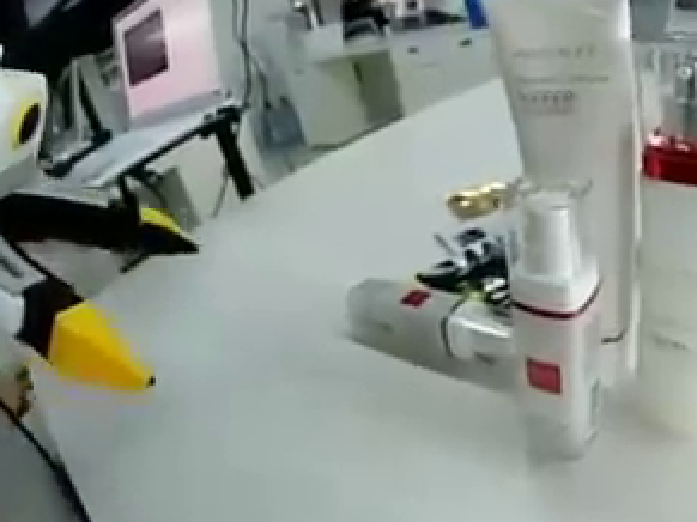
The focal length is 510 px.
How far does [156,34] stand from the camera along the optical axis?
2.593ft

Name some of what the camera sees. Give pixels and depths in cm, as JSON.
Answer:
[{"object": "tall white tube", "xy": [568, 132], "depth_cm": 18.0}, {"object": "smaller spray bottle", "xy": [556, 331], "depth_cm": 16.5}, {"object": "red-collared pump bottle", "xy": [691, 278], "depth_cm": 15.1}]

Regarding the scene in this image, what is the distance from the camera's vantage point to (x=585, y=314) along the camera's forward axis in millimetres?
163

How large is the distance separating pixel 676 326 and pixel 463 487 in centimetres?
11.5

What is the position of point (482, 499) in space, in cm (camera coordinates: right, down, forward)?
(5.6, 10.2, 19.5)

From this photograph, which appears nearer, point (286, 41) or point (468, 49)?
point (468, 49)

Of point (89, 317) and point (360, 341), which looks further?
point (360, 341)

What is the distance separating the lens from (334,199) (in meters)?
0.602

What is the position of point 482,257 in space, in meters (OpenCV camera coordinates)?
(0.099, -0.004, 0.370)

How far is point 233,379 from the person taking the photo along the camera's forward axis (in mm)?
337

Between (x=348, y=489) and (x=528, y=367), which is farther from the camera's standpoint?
(x=348, y=489)

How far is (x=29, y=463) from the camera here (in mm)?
308

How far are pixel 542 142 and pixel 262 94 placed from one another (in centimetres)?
410.8

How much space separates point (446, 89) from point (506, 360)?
281.0 cm

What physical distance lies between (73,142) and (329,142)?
267.4 centimetres

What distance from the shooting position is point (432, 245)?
0.422 meters

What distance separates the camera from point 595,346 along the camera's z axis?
0.580 ft

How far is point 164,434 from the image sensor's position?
30.7 cm
